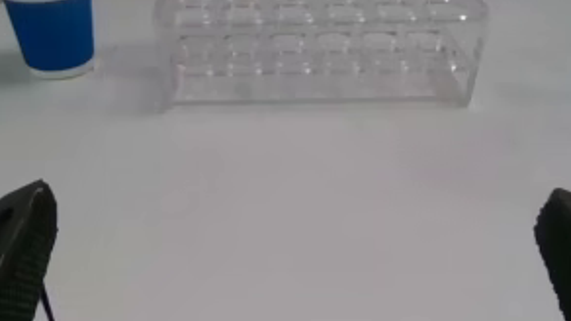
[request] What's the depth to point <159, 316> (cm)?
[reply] From where the picture was taken, point <159, 316> is about 32 centimeters away.
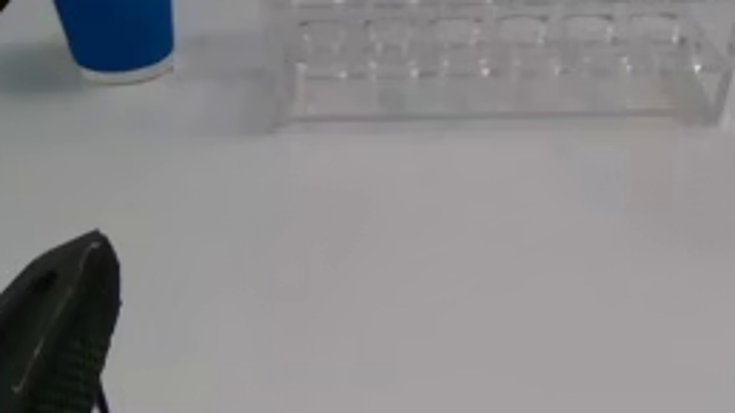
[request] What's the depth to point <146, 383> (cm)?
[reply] From where the picture was taken, point <146, 383> is about 34 centimeters away.
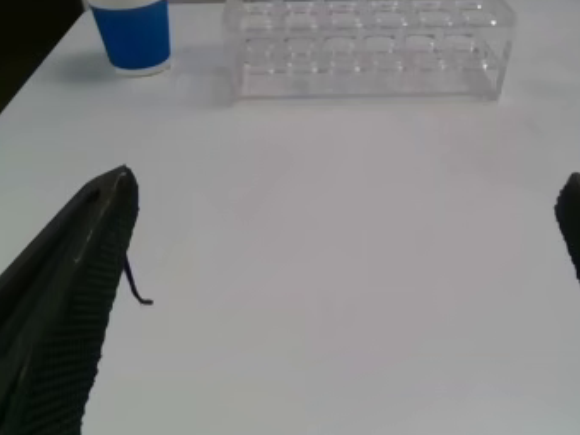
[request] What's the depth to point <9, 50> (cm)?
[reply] From where the picture was taken, point <9, 50> is about 233 centimeters away.
